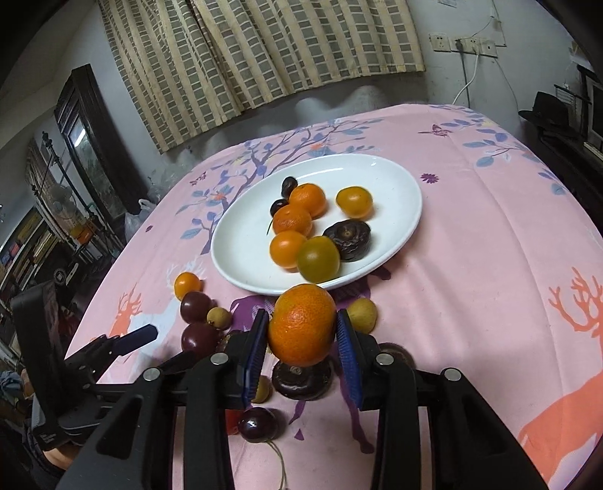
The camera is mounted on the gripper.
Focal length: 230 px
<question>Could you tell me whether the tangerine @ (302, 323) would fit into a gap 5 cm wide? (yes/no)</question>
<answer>yes</answer>
